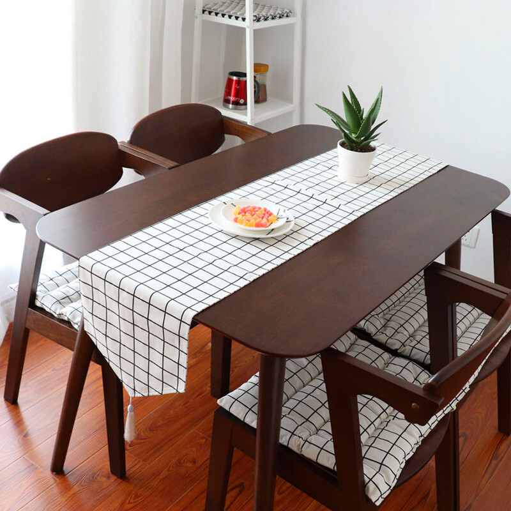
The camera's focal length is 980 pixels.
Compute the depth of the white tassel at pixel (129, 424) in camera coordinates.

approximately 2.448 meters

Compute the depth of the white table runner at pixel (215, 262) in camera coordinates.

approximately 2.229 meters

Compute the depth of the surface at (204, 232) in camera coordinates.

approximately 2.351 meters

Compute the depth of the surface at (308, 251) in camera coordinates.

approximately 2.318 meters

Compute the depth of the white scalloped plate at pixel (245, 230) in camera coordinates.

approximately 2.344 meters

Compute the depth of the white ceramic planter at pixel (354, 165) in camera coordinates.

approximately 2.677 meters

